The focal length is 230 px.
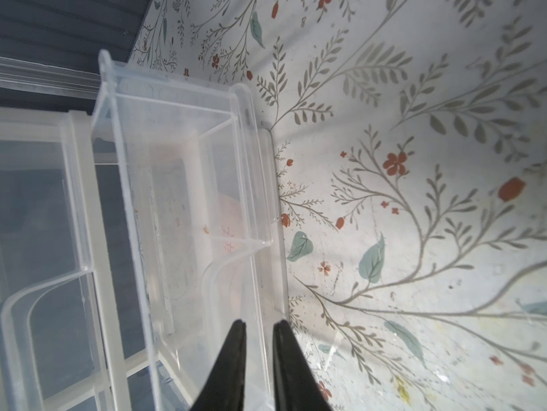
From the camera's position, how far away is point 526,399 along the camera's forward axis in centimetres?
11.2

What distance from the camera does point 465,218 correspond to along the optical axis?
0.386 ft

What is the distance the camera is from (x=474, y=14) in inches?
4.15

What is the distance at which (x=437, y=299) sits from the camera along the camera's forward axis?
0.429 ft

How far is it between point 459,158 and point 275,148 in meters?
0.12

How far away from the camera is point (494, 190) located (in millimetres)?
109

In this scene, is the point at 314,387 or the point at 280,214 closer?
the point at 314,387

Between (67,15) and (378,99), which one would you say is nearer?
(378,99)

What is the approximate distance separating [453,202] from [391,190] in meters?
0.03

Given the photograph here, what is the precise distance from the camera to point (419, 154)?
0.417ft

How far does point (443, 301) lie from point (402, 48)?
0.421ft

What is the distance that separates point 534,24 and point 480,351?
0.14 metres

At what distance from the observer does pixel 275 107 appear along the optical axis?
194 millimetres

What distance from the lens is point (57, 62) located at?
496 mm

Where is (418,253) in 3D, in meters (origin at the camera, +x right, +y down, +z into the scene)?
(0.081, 0.025, 0.134)

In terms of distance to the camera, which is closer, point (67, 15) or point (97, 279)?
point (97, 279)

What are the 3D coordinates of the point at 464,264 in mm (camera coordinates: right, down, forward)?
(95, 27, 120)
